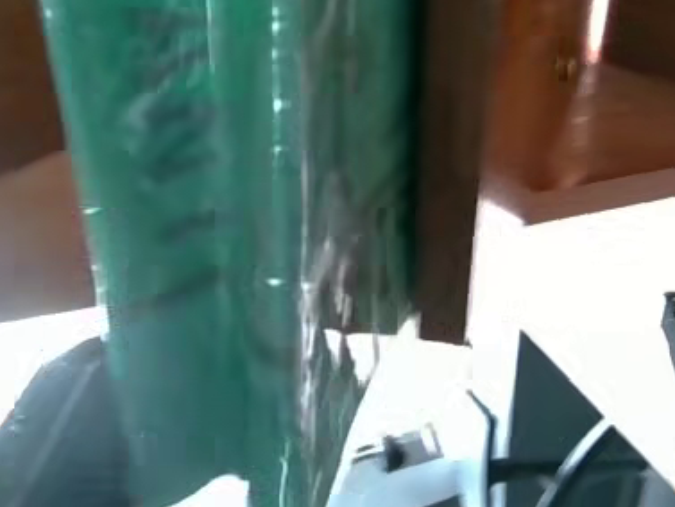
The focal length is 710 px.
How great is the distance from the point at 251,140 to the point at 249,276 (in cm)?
1.2

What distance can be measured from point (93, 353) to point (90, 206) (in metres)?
0.024

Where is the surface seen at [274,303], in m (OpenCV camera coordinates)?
(-0.005, 0.004, 0.061)

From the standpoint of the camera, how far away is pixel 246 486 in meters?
0.069

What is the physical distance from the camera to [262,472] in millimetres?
67

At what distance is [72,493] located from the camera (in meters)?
0.066

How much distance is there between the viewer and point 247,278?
0.201ft

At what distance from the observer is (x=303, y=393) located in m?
0.064

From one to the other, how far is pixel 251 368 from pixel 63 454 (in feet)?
0.065

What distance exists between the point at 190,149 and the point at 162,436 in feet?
0.087

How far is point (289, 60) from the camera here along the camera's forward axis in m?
0.057

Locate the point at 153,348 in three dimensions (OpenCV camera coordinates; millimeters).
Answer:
(-16, 8, 62)

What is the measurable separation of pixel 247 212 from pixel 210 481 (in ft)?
0.090

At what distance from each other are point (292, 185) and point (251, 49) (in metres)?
0.011

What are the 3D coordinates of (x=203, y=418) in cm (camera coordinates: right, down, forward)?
(-1.2, 1.5, 6.5)

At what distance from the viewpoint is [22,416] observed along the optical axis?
6.8 cm

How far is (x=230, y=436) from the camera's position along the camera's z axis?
0.067 metres

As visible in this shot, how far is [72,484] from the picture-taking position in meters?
0.066
